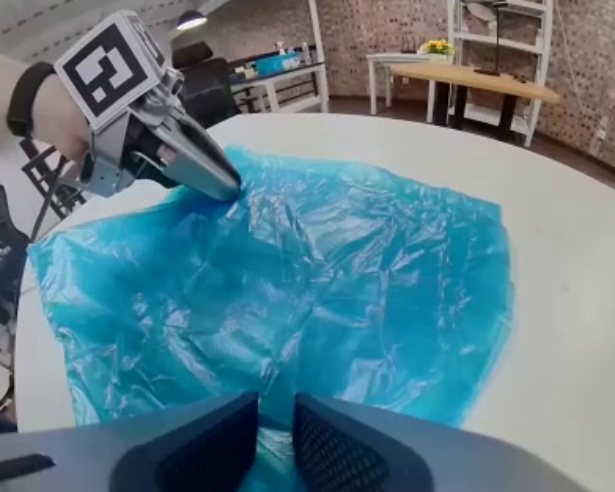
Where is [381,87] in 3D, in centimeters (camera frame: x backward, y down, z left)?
(-325.5, -241.0, -114.8)

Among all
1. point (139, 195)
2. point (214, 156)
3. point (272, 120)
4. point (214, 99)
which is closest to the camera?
point (214, 156)

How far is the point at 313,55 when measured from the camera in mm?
3480

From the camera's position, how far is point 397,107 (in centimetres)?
307.5

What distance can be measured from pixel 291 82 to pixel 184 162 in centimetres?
444.7

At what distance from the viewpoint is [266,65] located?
2.17m

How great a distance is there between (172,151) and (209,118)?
2.08m

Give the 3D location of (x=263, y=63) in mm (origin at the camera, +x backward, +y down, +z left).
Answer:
(-2176, -1938, 414)

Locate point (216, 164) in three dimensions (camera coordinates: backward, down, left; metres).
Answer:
(-0.228, -0.086, 0.092)

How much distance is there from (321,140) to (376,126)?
0.10 meters

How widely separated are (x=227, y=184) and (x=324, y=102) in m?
2.83

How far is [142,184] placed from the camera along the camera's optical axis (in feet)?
1.22

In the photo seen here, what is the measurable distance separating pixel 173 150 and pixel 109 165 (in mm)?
62

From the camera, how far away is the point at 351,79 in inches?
138.42

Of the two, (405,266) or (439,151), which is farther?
(439,151)

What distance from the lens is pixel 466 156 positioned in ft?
0.87

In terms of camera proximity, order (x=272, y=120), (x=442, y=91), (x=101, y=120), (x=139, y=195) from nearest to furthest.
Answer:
(x=101, y=120)
(x=139, y=195)
(x=272, y=120)
(x=442, y=91)

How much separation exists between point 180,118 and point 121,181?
8.8 centimetres

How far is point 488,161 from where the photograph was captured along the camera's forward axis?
254 mm

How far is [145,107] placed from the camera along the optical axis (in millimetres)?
161

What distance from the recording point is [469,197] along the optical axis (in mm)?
200

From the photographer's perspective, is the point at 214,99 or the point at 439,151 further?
the point at 214,99

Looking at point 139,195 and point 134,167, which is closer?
point 134,167
